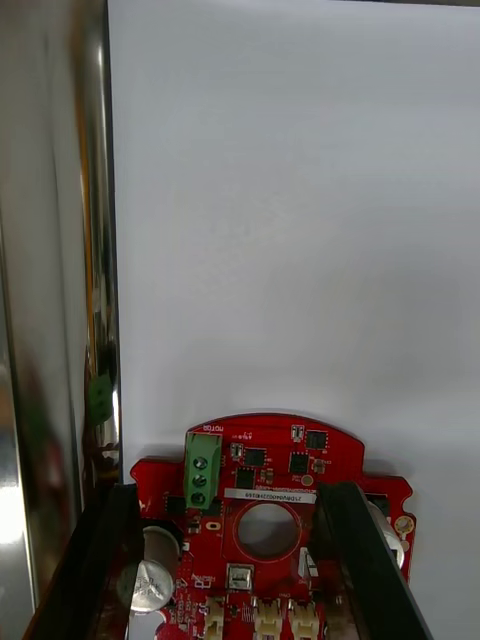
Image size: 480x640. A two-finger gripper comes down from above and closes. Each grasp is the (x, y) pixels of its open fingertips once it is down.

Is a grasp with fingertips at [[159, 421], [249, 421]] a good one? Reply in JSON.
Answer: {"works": false, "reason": "slips"}

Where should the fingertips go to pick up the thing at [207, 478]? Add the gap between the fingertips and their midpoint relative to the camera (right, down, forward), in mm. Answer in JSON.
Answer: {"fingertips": [[145, 454], [256, 473]], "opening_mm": 33, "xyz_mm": [-9, 45, 115]}

